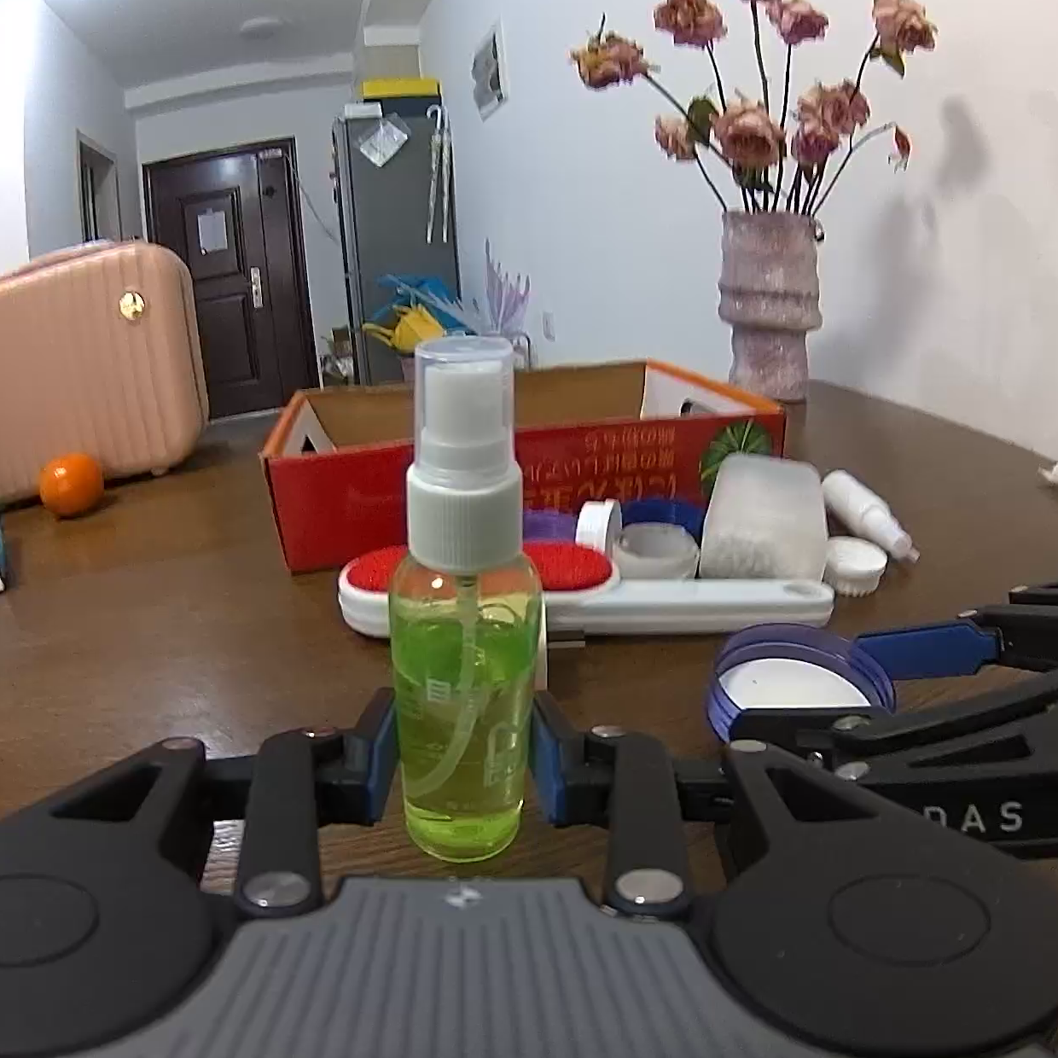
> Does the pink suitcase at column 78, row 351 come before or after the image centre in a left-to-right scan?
before
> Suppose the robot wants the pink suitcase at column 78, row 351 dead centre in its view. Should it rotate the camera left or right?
left
